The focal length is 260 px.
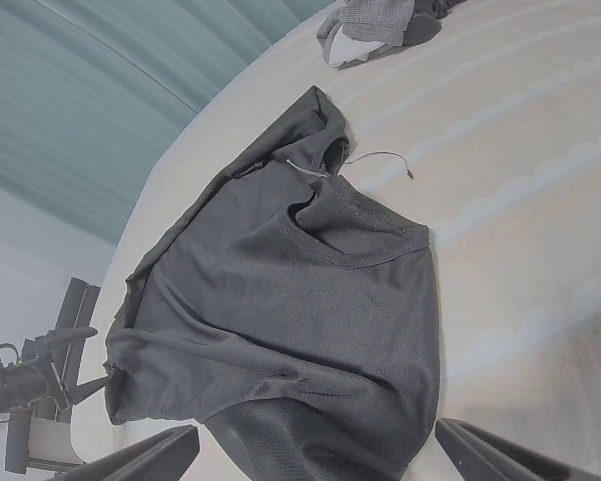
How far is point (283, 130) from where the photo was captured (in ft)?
0.996

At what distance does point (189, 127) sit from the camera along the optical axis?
1.186m

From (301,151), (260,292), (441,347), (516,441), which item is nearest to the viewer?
(516,441)

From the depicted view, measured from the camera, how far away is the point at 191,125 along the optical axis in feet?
3.882

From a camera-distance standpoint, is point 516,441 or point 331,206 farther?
point 331,206

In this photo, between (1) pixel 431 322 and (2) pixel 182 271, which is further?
(2) pixel 182 271

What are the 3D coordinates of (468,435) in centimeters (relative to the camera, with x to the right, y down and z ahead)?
(5.6, 6.1, 6.0)

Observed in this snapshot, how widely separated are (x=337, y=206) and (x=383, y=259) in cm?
4.9

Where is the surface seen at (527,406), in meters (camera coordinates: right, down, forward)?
(0.100, 0.066, 0.073)

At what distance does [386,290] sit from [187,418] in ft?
0.706

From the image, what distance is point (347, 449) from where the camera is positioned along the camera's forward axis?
0.301 ft

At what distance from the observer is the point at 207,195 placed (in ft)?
1.352

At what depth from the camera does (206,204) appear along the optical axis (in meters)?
0.419

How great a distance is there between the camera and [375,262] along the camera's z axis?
16.2cm

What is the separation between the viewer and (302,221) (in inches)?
7.94

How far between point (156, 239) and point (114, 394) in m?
0.344

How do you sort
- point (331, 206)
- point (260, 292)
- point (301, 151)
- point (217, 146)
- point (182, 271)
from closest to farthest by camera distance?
point (331, 206), point (260, 292), point (301, 151), point (182, 271), point (217, 146)

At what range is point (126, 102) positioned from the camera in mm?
1397

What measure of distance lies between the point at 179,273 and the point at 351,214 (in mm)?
287

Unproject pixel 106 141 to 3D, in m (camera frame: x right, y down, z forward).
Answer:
(-1.326, -0.746, 1.552)

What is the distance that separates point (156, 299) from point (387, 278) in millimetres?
365

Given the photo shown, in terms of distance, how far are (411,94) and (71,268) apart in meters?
2.738

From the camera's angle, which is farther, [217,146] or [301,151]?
[217,146]
